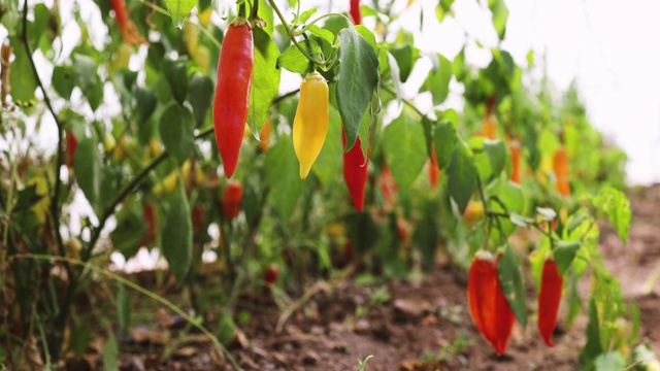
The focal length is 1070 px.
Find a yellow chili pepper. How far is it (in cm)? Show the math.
Position in the image: (310, 121)
Opposite edges: (303, 178), (317, 72)
Size in pixels = sqrt((317 - 303)^2 + (178 - 72)^2) = 107 px
Actual size: about 8.0 cm
Distance from the camera = focal length * actual size / size in pixels = 1070 * 8.0 / 107 = 80.0 cm
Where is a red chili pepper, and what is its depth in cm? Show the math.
Position in the image: (232, 92)
Opposite edges: (226, 174), (240, 18)
Size in pixels = sqrt((240 - 226)^2 + (174 - 18)^2) = 157 px
Actual size: about 11.5 cm
Distance from the camera = focal length * actual size / size in pixels = 1070 * 11.5 / 157 = 78.4 cm
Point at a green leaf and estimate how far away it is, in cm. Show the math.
Position in the image: (355, 79)
Opposite edges: (351, 146), (355, 29)
Size in pixels = sqrt((355 - 351)^2 + (146 - 29)^2) = 117 px
Actual size: about 8.5 cm
Distance from the camera = focal length * actual size / size in pixels = 1070 * 8.5 / 117 = 77.7 cm
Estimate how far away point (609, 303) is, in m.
1.129
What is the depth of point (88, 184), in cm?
104.0
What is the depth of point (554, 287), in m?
1.084
